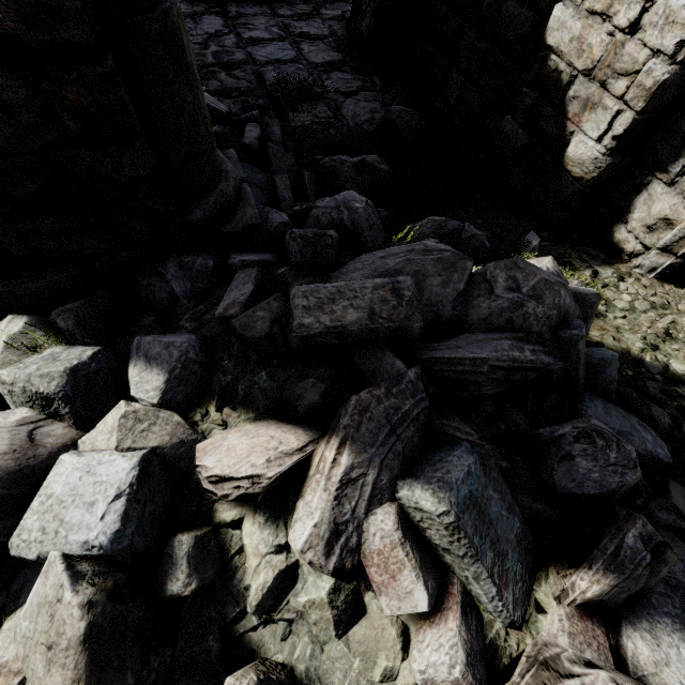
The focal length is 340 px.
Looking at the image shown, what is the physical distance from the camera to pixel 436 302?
6.86 ft

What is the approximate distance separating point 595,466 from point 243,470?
5.13 ft

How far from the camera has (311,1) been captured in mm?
7875

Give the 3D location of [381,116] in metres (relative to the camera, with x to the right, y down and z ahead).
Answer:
(0.65, -3.75, 5.67)

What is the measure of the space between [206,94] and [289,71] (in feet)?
8.46

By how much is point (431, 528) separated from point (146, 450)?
1.24 meters

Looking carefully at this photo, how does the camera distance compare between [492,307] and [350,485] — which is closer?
[350,485]

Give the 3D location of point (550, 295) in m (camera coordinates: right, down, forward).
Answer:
(1.24, -0.28, 2.04)

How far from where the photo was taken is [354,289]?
180 centimetres

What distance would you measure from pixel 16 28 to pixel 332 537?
231 cm

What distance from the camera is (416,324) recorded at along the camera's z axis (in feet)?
5.58

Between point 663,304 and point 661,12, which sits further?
point 663,304

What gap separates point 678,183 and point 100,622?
15.5 ft

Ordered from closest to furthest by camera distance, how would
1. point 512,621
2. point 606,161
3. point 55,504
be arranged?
point 55,504, point 512,621, point 606,161

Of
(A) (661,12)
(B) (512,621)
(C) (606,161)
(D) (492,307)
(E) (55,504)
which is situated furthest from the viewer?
(C) (606,161)

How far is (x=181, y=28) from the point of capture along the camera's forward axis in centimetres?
186

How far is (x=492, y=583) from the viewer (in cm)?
136

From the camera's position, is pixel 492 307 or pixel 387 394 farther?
pixel 492 307

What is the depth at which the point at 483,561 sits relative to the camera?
1.35 meters

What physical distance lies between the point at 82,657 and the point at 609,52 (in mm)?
4936

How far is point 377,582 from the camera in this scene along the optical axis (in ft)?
4.55

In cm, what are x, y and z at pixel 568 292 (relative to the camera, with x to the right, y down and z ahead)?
(146, -32, 221)

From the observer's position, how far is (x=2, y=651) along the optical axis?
124 centimetres
